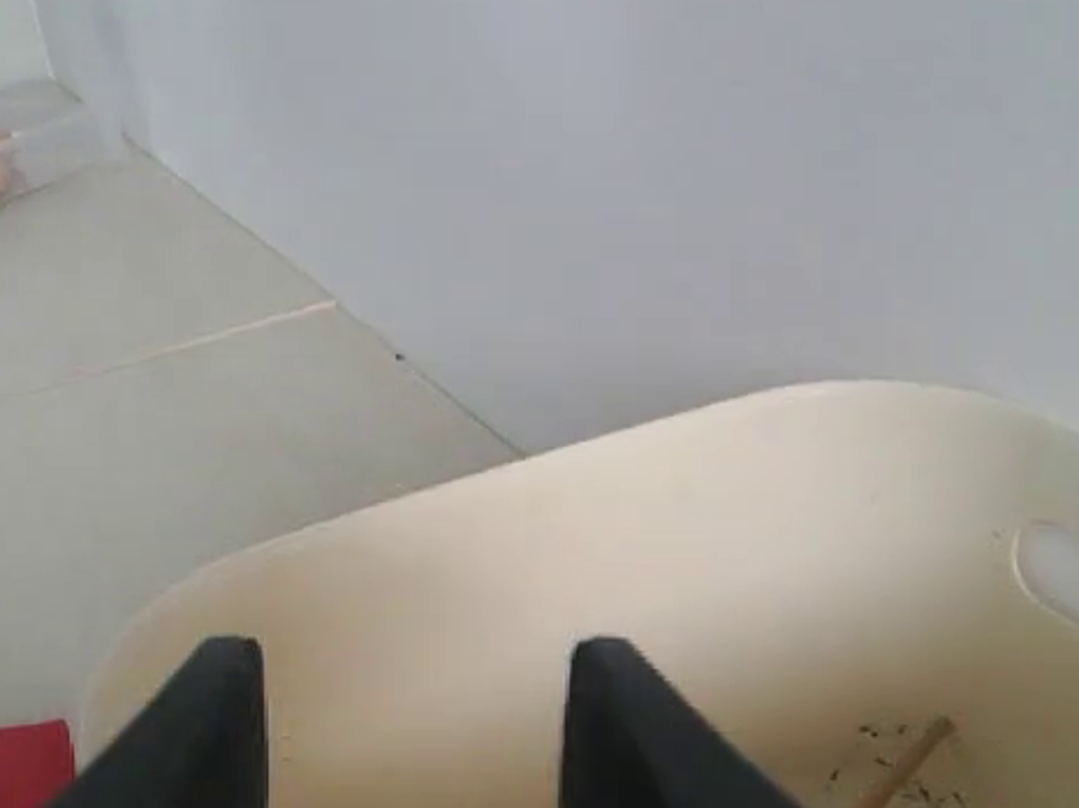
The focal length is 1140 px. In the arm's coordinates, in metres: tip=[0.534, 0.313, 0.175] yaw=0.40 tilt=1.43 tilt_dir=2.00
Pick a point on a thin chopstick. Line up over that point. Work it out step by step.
Thin chopstick: pixel (890, 779)
Spot straight below the gripper: below the picture
Error right in the picture ≈ 0.117 m
Error up in the picture ≈ 0.163 m
Picture right, in the arm's axes = (cos(yaw), sin(yaw)) = (cos(0.40), sin(0.40)) = (0.921, 0.389)
Picture up, in the arm's axes = (-sin(yaw), cos(yaw)) = (-0.389, 0.921)
Move = error right * picture right + error up * picture up = 0.117 * (0.921, 0.389) + 0.163 * (-0.389, 0.921) = (0.044, 0.196) m
Target = tip + move = (0.534, 0.313) + (0.044, 0.196) = (0.578, 0.509) m
Length of the move = sqrt(0.044^2 + 0.196^2) = 0.201 m
Lined up before the move (within 0.02 m)? 0.201 >= 0.02, so no
